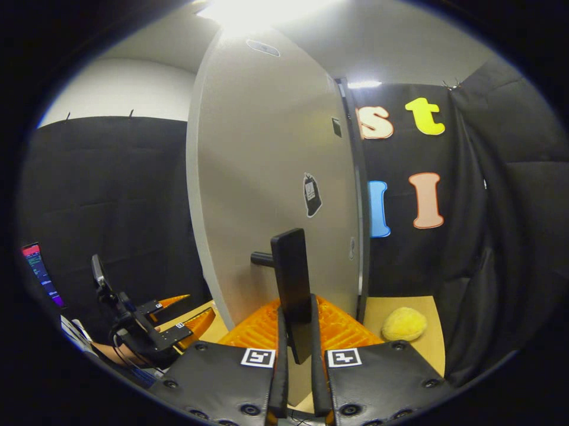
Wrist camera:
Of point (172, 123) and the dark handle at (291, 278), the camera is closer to the dark handle at (291, 278).
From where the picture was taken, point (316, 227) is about 8.6 inches away.
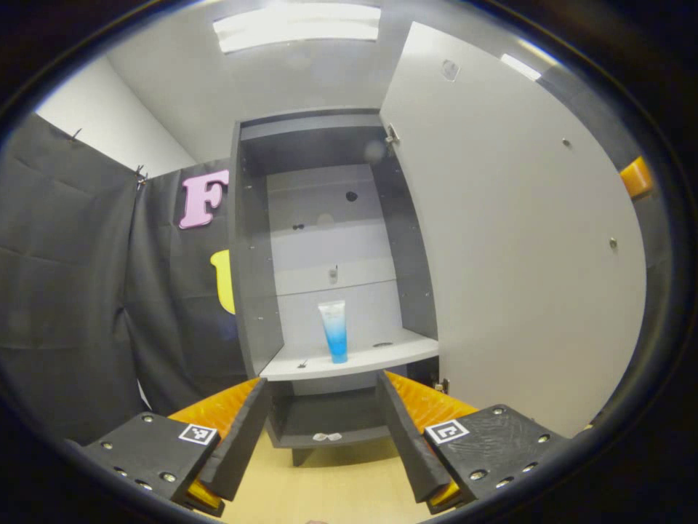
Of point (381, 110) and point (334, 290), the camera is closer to point (381, 110).
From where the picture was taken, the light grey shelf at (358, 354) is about 19.1 inches away.
